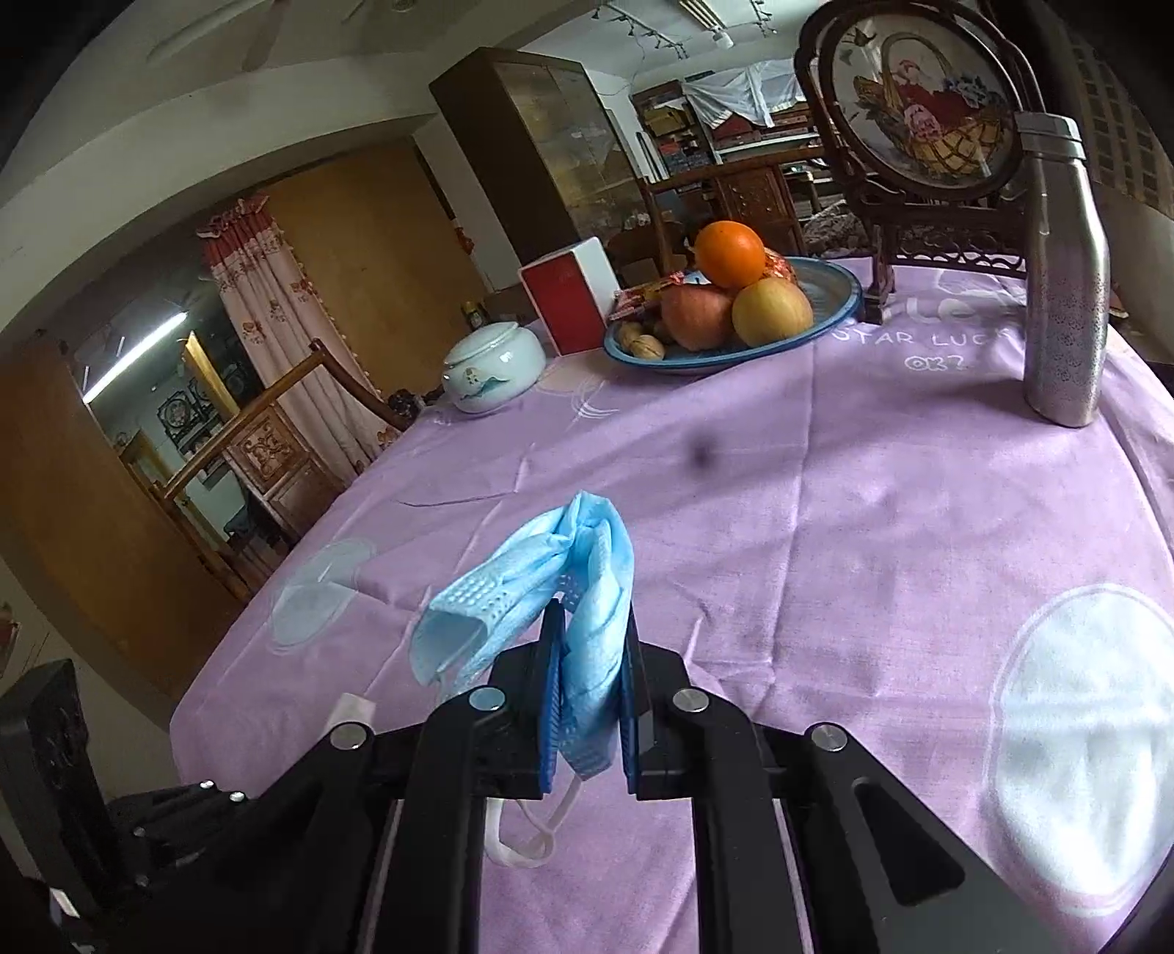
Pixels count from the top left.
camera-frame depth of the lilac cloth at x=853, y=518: 0.221 metres
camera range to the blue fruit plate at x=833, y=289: 0.429 metres
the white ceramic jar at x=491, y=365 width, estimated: 0.132 metres
